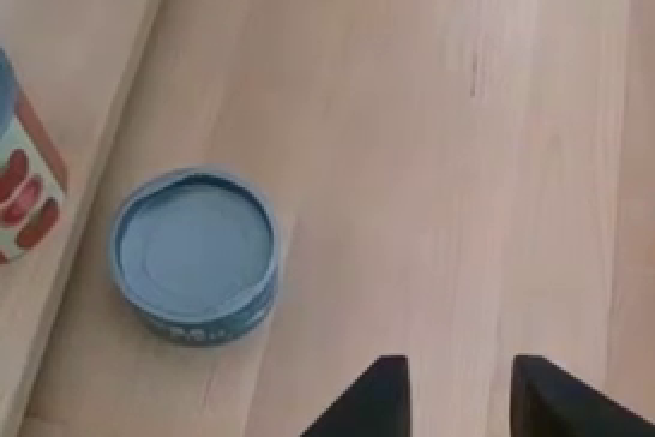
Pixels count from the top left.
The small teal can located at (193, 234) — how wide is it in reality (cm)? 6.4
